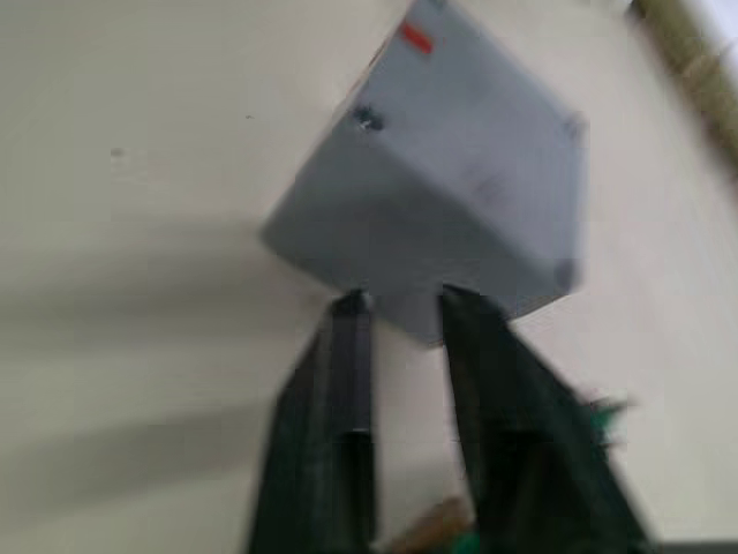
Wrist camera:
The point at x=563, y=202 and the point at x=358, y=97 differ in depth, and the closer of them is the point at x=358, y=97.
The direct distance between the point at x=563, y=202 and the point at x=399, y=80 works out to 0.058 m.
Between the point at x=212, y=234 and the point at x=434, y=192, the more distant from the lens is the point at x=212, y=234.
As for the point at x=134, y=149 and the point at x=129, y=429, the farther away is the point at x=134, y=149.
